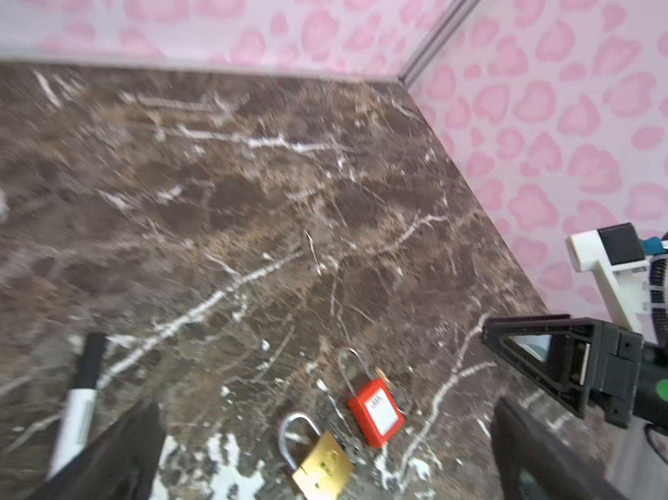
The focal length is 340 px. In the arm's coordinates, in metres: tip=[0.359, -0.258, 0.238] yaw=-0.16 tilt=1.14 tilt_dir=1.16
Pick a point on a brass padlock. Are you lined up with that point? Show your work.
Brass padlock: pixel (321, 465)
Where the gripper would land if lowered straight down: (173, 456)
Gap right in the picture: about 0.118 m
Gap up in the picture: about -0.005 m
Picture right, in the arm's axes = (cos(yaw), sin(yaw)) = (cos(-0.16), sin(-0.16)) = (0.987, -0.159)
Picture up, in the arm's axes = (-sin(yaw), cos(yaw)) = (0.159, 0.987)
Move = gap right * picture right + gap up * picture up = 0.118 * (0.987, -0.159) + (-0.005) * (0.159, 0.987) = (0.116, -0.024) m
Target = tip + move = (0.359, -0.258) + (0.116, -0.024) = (0.475, -0.282) m
Length of the move = sqrt(0.116^2 + (-0.024)^2) = 0.118 m
Lined up (within 0.02 m)? 0.118 >= 0.02, so no
